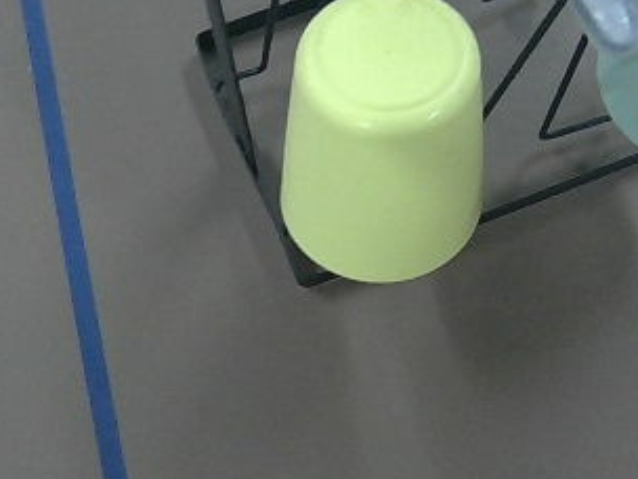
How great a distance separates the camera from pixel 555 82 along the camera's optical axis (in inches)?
18.73

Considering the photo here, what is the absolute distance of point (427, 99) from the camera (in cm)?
29.5

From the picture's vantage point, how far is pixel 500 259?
0.45 metres

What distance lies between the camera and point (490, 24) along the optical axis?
48.7 centimetres

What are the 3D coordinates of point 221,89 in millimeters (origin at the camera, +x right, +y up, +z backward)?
(-47, 73, -473)

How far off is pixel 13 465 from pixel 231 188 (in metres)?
0.16

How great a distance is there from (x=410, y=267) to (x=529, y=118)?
15.5cm

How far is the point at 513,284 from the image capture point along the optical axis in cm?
45.0

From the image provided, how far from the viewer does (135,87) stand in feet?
1.56

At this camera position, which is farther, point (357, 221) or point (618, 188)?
point (618, 188)

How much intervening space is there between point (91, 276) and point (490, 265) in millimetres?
185

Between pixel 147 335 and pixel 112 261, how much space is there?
0.128 feet

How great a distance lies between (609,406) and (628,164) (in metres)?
0.12

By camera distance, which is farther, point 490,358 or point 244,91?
point 244,91

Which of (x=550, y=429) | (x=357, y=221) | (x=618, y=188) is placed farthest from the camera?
(x=618, y=188)

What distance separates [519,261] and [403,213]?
146 millimetres

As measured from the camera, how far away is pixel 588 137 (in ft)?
1.54

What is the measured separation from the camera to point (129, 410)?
43.5cm

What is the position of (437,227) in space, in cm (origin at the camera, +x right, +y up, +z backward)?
(4.1, 0.4, -33.3)

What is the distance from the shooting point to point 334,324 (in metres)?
0.45

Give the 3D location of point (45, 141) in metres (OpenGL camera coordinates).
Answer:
(-0.131, 0.047, -0.469)

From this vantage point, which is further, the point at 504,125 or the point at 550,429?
the point at 504,125

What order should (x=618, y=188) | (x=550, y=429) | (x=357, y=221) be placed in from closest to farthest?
(x=357, y=221) < (x=550, y=429) < (x=618, y=188)
